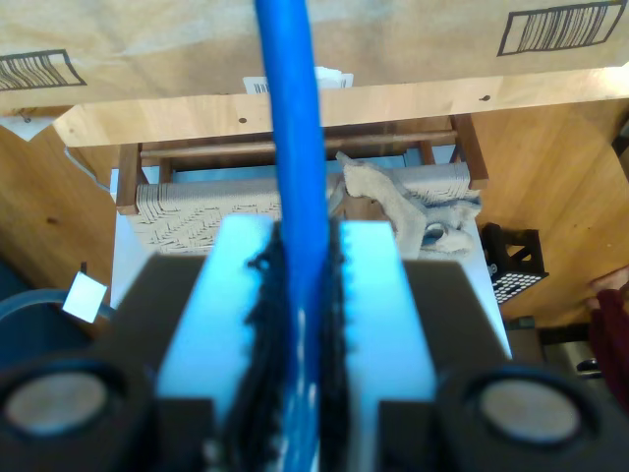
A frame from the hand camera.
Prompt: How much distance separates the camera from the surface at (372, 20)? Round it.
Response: Approximately 0.4 m

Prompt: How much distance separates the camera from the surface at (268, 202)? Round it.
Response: Approximately 1.4 m

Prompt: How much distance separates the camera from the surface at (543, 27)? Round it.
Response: Approximately 0.4 m

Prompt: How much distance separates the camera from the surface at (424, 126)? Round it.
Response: Approximately 1.6 m

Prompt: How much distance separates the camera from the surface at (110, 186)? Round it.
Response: Approximately 1.8 m

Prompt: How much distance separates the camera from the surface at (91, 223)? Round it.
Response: Approximately 2.1 m

